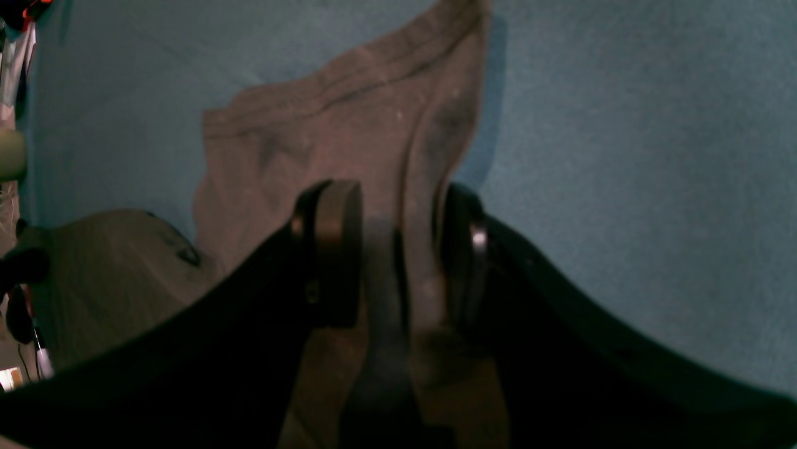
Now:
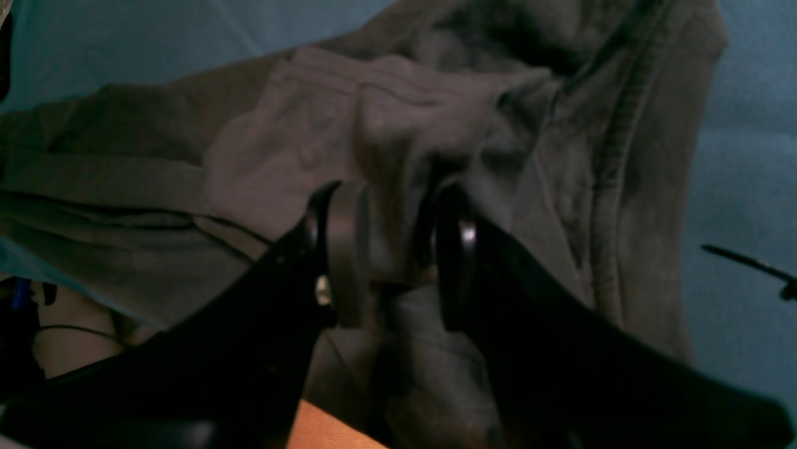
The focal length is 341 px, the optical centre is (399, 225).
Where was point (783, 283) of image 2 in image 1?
out of view
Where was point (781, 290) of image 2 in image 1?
out of view
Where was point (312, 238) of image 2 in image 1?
on the gripper
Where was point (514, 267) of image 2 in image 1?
on the gripper
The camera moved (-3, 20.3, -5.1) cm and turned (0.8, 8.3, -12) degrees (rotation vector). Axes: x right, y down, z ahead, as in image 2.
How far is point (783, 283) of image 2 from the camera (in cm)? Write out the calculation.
In image 1: out of view, so can't triangulate
Depth ~ 12.0 cm
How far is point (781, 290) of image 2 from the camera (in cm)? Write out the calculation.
In image 1: out of view, so can't triangulate
Depth ~ 12.0 cm
